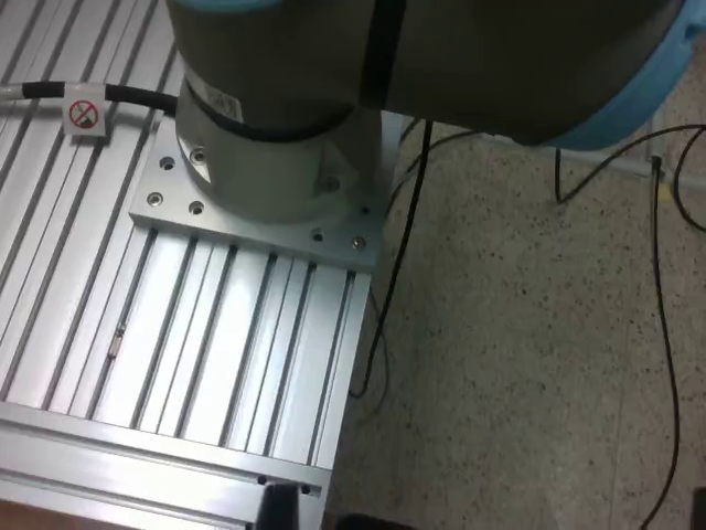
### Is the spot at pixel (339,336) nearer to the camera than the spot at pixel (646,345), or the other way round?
spot at pixel (339,336)

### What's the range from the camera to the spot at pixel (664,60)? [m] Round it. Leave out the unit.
0.29

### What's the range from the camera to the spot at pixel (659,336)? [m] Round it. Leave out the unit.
1.36

